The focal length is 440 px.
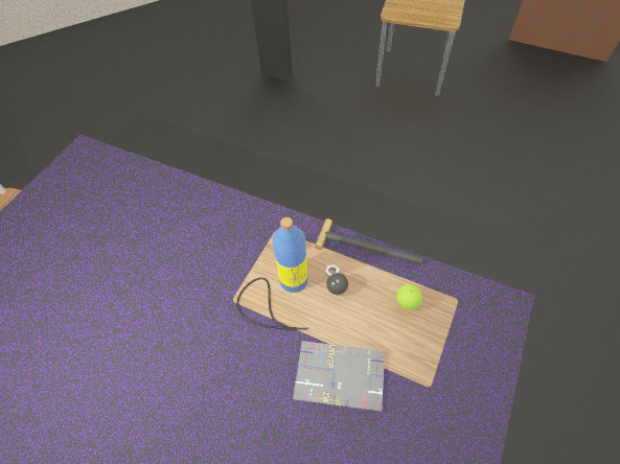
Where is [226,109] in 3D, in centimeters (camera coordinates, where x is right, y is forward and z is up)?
(-51.8, 277.6, 76.1)

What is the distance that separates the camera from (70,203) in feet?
5.194

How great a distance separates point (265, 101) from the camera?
2804 millimetres

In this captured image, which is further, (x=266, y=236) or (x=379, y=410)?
(x=266, y=236)

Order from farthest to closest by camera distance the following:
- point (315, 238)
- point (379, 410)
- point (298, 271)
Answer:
point (315, 238), point (298, 271), point (379, 410)

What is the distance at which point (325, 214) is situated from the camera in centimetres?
229.7

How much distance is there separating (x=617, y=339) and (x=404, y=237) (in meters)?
1.009

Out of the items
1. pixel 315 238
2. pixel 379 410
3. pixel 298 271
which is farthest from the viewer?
pixel 315 238

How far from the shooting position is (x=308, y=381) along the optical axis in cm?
119.4

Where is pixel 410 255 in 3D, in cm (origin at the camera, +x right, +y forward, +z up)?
(31.5, 138.9, -7.4)

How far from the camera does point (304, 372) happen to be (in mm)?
1208

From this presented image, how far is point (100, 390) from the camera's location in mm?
1212

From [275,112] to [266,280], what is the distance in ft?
5.359

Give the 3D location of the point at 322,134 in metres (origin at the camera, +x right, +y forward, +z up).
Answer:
(0.074, 2.628, 0.576)

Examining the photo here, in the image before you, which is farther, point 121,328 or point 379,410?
point 121,328

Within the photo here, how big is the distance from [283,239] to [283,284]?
0.760 ft

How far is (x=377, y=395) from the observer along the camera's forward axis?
1.167 meters

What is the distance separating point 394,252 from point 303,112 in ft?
5.223

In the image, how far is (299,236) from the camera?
45.84 inches

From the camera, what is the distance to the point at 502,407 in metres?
1.151

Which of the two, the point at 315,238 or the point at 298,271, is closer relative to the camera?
the point at 298,271

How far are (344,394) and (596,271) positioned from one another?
5.119 feet

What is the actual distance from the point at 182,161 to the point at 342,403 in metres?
1.810
